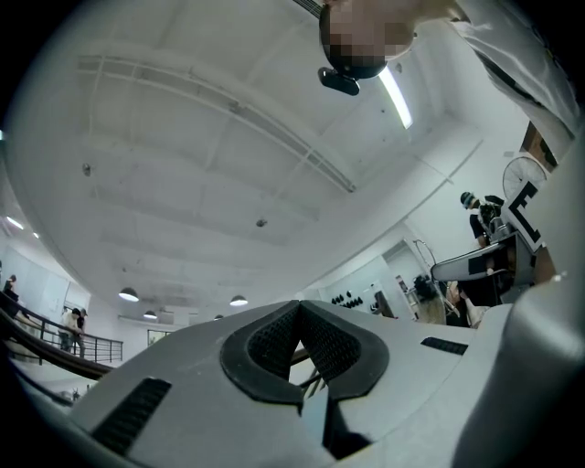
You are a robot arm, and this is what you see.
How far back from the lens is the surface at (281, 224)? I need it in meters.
3.49m
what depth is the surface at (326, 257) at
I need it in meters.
3.17m
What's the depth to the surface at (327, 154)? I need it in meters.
2.16m
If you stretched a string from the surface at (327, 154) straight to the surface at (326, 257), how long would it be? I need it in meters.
2.20m
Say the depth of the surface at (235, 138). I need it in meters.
1.76m
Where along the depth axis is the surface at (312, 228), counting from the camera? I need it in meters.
3.58m
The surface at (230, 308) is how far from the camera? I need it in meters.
5.43m
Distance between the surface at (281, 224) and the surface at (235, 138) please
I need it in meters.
2.19m
